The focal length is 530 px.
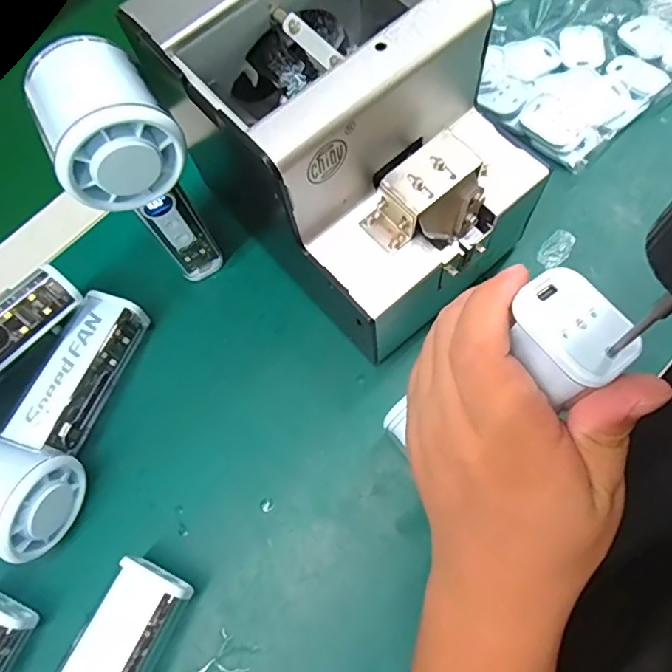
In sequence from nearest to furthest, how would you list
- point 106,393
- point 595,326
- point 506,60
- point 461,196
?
point 595,326, point 461,196, point 106,393, point 506,60

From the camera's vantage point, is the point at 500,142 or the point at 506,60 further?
the point at 506,60

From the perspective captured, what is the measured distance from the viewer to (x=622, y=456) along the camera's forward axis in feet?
0.576

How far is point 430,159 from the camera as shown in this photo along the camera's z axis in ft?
0.825

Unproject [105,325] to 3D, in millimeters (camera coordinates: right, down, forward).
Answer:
(-141, -7, 324)

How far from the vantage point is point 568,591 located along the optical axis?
192mm

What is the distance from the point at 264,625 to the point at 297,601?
0.021 m

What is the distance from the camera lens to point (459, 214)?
10.43 inches

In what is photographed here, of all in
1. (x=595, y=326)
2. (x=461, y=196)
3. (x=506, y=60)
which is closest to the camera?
(x=595, y=326)

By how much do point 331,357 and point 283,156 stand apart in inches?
5.83

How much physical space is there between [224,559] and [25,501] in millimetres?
108

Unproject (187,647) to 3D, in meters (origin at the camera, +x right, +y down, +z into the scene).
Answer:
(-0.080, 0.168, 0.285)

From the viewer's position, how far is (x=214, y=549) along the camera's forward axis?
0.993 ft

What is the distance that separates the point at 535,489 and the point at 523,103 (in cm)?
28.7

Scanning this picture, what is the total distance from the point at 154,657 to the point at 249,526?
0.078 meters

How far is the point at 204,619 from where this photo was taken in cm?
28.8

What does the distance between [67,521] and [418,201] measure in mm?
264

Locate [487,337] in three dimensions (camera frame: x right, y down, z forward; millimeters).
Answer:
(49, 0, 172)

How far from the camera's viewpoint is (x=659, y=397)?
15.5cm

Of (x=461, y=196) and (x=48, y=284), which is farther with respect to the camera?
(x=48, y=284)

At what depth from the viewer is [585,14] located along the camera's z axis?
402 millimetres

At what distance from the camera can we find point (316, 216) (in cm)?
26.9

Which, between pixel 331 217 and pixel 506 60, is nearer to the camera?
pixel 331 217
